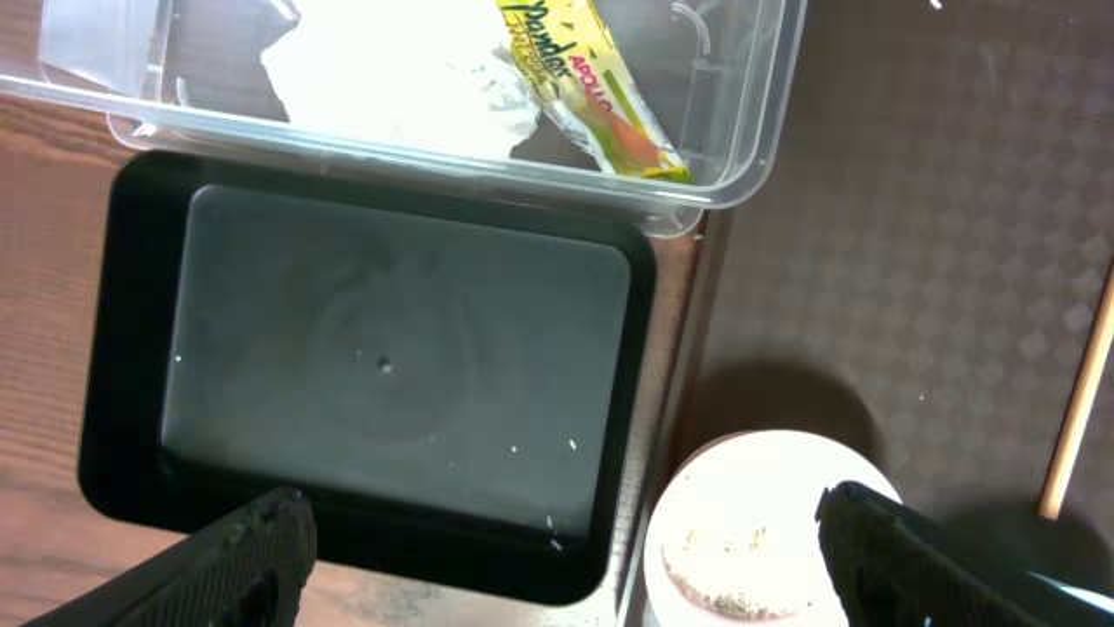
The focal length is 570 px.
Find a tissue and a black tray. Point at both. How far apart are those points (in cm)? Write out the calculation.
Tissue: at (392, 75), depth ≈ 27.2 cm
Black tray: at (369, 340), depth ≈ 31.0 cm
Difference in the image plane ≈ 13.2 cm
Depth difference = 31.0 − 27.2 = 3.8 cm
Straight-line distance = √(difference in the image plane² + depth difference²) = √(13.2² + 3.8²) = 13.7 cm
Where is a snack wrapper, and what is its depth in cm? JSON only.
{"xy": [570, 63], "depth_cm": 27.7}
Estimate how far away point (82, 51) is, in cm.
26.4
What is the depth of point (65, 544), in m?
0.33
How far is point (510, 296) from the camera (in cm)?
30.3
